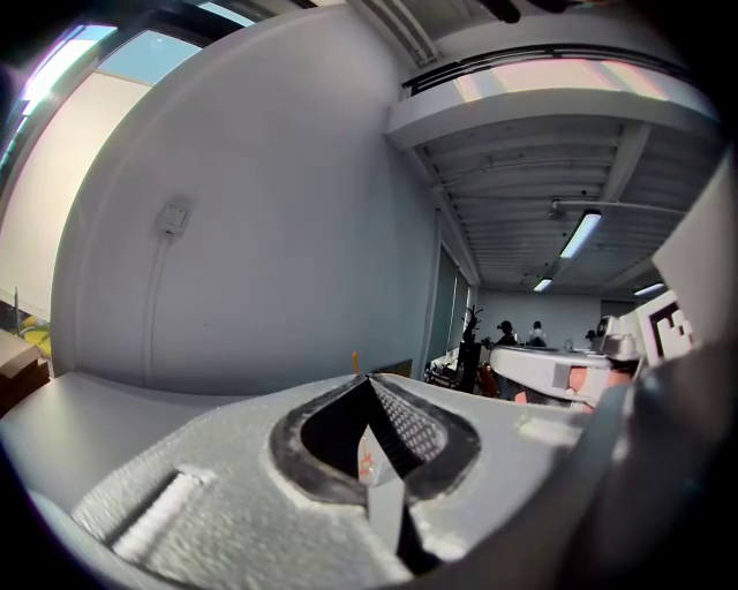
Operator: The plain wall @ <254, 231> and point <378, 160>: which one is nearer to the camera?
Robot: The plain wall @ <254, 231>.
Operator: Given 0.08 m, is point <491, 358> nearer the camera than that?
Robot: No.
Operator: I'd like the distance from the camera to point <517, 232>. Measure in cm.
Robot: 208.1 cm.
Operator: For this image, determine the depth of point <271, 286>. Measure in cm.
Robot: 59.7 cm.
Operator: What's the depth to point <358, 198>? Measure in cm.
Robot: 89.6 cm.
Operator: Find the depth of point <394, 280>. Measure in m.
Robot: 1.222 m.
